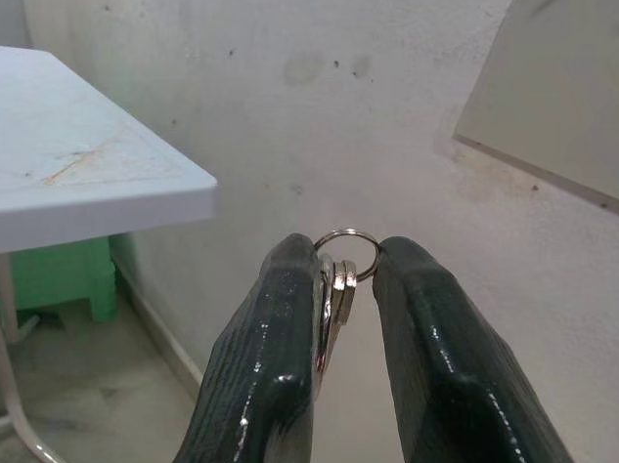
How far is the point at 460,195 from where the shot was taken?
39.4 cm

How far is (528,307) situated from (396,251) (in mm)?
336

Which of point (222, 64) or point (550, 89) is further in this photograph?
point (222, 64)

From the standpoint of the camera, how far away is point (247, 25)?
589 millimetres

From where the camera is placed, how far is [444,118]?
1.277 feet

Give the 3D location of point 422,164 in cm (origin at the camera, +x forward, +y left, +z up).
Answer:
(41.7, -12.1, 7.1)

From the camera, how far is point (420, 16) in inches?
15.23

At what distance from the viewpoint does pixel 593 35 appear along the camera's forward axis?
0.950 feet

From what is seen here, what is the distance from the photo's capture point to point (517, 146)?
0.344 metres

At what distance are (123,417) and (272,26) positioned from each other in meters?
0.869

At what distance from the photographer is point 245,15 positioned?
1.924 feet

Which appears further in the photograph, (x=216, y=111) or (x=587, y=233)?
(x=216, y=111)

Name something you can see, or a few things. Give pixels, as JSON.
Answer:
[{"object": "key ring", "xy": [341, 260]}]

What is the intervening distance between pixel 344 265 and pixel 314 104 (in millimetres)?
449

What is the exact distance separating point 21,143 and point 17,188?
0.399ft

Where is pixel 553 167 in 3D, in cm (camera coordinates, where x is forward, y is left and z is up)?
(32.6, -20.5, 5.4)

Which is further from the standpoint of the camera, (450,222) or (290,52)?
(290,52)

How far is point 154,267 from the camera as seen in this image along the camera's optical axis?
1.011m
